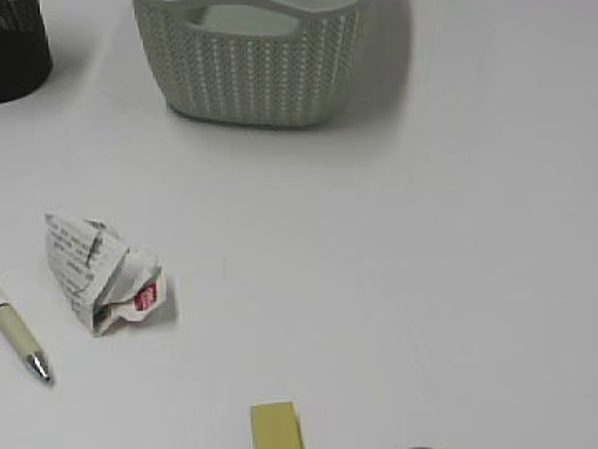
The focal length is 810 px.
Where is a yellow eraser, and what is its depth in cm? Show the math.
Location: (274, 423)
Edge pixels: (255, 440), (299, 434)
Size in pixels = √((299 - 255)² + (440 - 434)²) = 44 px
True size ≈ 2.1 cm
Distance from the camera = focal length · true size / size in pixels = 810 · 2.1 / 44 = 38.7 cm
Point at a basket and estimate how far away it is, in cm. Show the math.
Location: (241, 52)
Edge pixels: (147, 52), (359, 52)
Size in pixels = 359 - 147 = 212 px
True size ≈ 13.0 cm
Distance from the camera = focal length · true size / size in pixels = 810 · 13.0 / 212 = 49.7 cm
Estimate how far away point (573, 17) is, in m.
0.599
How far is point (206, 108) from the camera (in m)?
0.526
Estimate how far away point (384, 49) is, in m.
0.583
